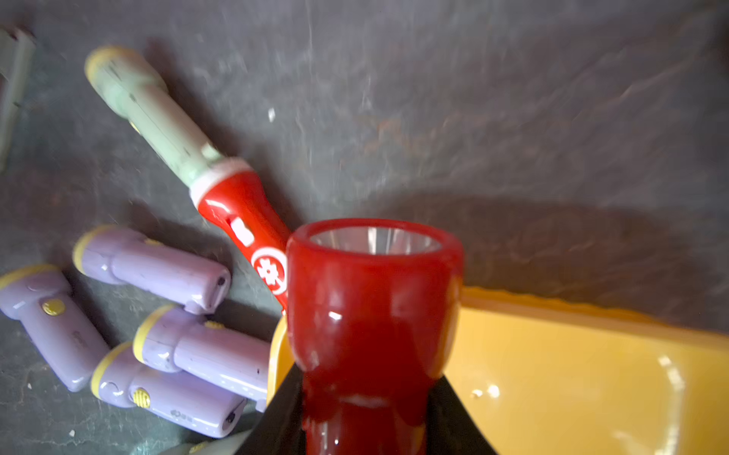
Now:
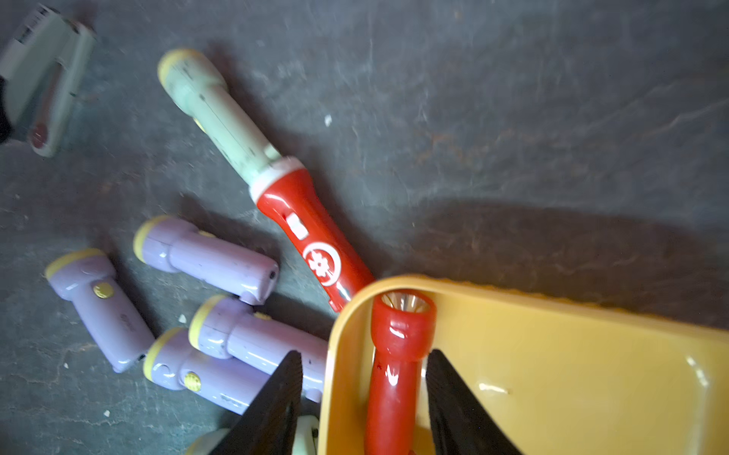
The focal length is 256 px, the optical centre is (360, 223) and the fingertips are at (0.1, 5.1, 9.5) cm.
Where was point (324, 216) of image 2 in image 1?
[271, 219]
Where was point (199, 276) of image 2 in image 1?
[144, 287]
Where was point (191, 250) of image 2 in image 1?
[133, 260]
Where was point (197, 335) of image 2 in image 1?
[141, 349]
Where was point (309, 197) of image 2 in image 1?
[255, 198]
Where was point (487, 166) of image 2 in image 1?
[435, 153]
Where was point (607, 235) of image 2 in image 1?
[561, 220]
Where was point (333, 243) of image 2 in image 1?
[281, 247]
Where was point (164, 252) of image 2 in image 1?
[106, 264]
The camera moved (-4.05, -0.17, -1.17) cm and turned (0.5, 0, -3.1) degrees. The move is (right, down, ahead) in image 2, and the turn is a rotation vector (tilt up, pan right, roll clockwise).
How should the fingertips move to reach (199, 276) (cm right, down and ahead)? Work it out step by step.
Same point in image 1: (144, 287)
Lens distortion: small
With the camera's turn undone = (144, 287) rotated by (-0.5, 0, 3.1) degrees = (140, 278)
Parallax in x = 140 - 199 = -59 px
Pixels from centre = 140 - 360 = -220 px
Depth = (focal length * move right - pixels from centre * move ahead) / parallax = (256 * (-4.05) - (-220) * (-1.17)) / (-59) = (-1036.8 - 257.4) / (-59) = -1294.2 / (-59) = 21.9 cm
Right of the camera: about -13.7 cm
Down from the camera: about 4.3 cm
Offset = (right, down, depth) - fingertips = (-13.7, 4.3, 21.9) - (0.1, 5.1, 9.5) = (-13.8, -0.8, 12.4) cm
Between the fingers? no
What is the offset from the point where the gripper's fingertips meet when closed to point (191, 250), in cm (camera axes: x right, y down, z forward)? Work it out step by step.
Same point in image 1: (133, 260)
Lens distortion: small
With the camera's turn undone = (133, 260) rotated by (-0.5, 0, 3.1) degrees = (131, 250)
Parallax in x = 131 - 191 = -60 px
Pixels from centre = 131 - 360 = -229 px
Depth = (focal length * move right - pixels from centre * move ahead) / parallax = (256 * (-4.05) - (-229) * (-1.17)) / (-60) = (-1036.8 - 267.93) / (-60) = -1304.73 / (-60) = 21.7 cm
Right of the camera = (x - centre x) * depth / focal length = (191 - 360) * 21.7 / 256 = -14.3 cm
Down from the camera = (y - centre y) * depth / focal length = (250 - 223) * 21.7 / 256 = 2.3 cm
Offset = (right, down, depth) - fingertips = (-14.3, 2.3, 21.7) - (0.1, 5.1, 9.5) = (-14.4, -2.8, 12.2) cm
Between the fingers? no
